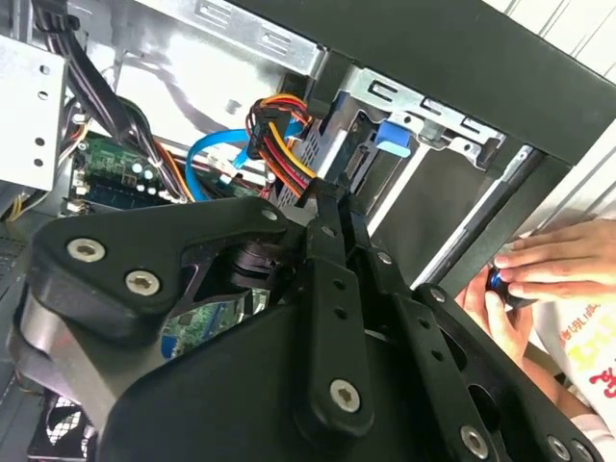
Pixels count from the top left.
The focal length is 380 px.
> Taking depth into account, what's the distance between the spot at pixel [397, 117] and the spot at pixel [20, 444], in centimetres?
about 40.0 centimetres
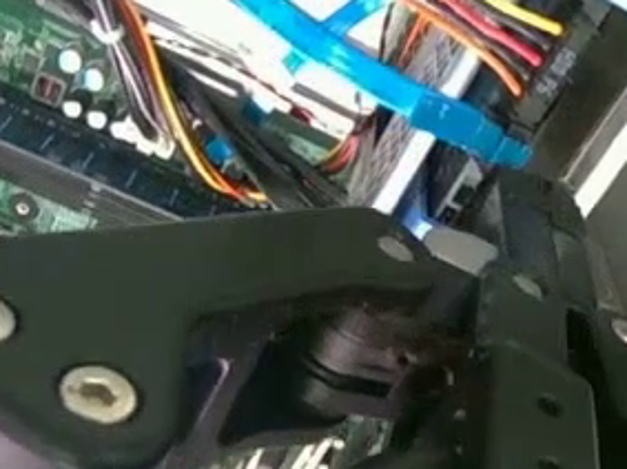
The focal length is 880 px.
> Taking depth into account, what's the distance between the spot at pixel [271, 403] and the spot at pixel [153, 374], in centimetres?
about 3.3 centimetres
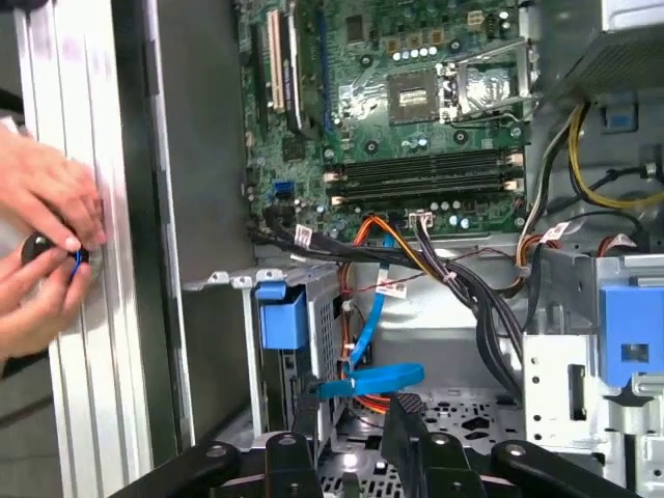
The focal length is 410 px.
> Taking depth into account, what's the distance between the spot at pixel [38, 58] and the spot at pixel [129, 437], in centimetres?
about 44.9 centimetres
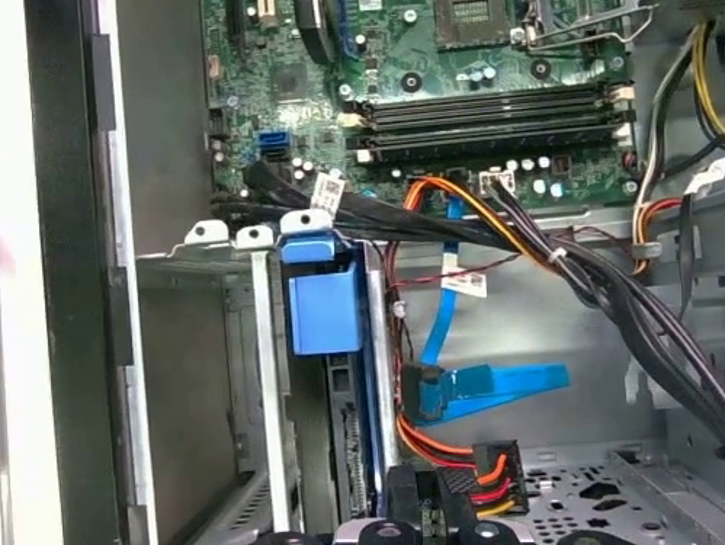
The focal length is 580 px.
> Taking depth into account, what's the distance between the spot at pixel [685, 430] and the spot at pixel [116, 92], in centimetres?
about 30.8 centimetres
